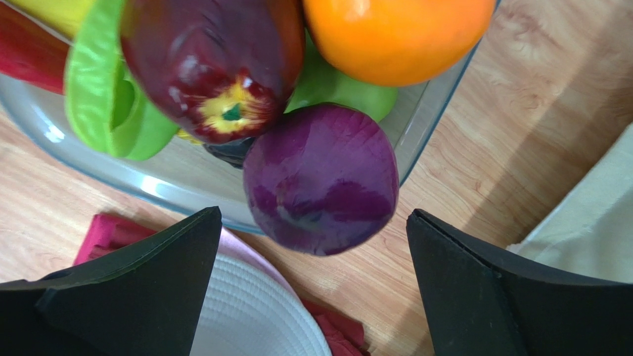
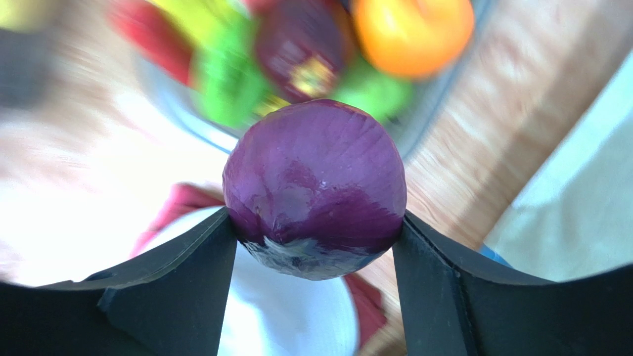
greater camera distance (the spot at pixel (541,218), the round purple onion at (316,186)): The spot at pixel (541,218).
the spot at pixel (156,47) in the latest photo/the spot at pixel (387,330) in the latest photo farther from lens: The spot at pixel (387,330) in the latest photo.
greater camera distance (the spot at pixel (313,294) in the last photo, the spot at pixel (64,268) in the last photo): The spot at pixel (64,268) in the last photo.
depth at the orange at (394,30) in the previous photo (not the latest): 12 centimeters.
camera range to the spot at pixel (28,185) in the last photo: 38 centimeters.
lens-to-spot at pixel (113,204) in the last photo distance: 37 centimeters.
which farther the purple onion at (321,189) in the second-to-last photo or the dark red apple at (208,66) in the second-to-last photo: The purple onion.
